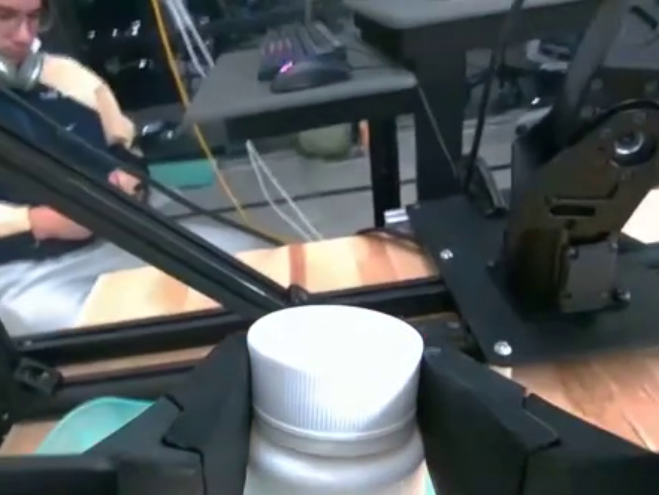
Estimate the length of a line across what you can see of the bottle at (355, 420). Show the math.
Actual span ≈ 2.9 cm
Opposite edges: (254, 420), (414, 420)
Span in pixels = 414 - 254 = 160 px
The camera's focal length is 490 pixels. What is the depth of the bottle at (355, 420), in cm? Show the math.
Distance from the camera = focal length * actual span / span in pixels = 490 * 2.9 / 160 = 8.9 cm
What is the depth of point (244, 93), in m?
0.81
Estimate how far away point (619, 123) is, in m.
0.21
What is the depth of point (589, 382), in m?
0.27
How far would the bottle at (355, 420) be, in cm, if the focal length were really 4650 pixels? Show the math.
Distance from the camera = focal length * actual span / span in pixels = 4650 * 2.9 / 160 = 84.3 cm
